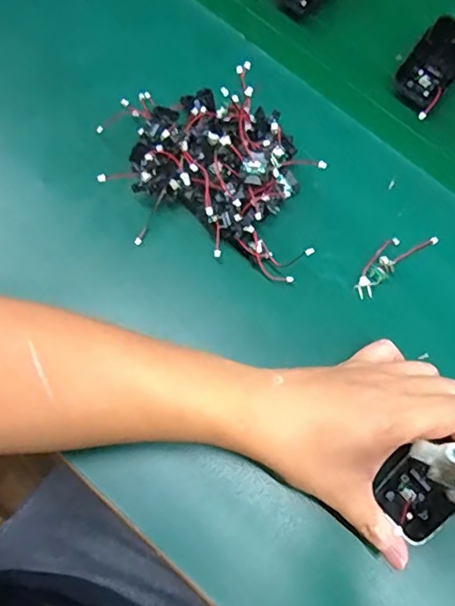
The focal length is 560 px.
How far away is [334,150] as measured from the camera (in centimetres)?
45.6

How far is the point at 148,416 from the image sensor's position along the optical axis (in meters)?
0.33

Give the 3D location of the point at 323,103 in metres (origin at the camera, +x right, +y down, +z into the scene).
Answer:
(0.081, -0.167, 0.472)

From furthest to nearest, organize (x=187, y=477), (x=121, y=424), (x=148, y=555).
(x=148, y=555)
(x=187, y=477)
(x=121, y=424)

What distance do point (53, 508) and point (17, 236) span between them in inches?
10.58

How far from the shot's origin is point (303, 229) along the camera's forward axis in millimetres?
440

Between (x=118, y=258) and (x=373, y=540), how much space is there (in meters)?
0.27

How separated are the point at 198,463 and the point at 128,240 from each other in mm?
176

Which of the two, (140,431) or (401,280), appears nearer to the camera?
(140,431)

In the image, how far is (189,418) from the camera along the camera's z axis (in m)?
0.33

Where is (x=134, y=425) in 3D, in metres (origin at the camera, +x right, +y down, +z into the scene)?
(-0.056, 0.074, 0.332)

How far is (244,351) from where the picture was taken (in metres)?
0.41

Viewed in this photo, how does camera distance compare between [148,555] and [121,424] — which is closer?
[121,424]

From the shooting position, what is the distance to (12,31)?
499 mm

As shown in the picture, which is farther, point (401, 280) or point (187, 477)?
point (401, 280)

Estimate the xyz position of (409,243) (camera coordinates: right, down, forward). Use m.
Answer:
(0.142, -0.046, 0.434)

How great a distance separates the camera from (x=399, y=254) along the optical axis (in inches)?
16.99

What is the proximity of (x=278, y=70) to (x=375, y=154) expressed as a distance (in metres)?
0.11

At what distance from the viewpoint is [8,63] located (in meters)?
0.49

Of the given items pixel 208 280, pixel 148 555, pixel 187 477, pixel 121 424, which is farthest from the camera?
pixel 148 555

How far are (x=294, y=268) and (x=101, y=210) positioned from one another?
0.518 ft

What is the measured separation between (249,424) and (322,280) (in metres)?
0.14

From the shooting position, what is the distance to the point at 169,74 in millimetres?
463
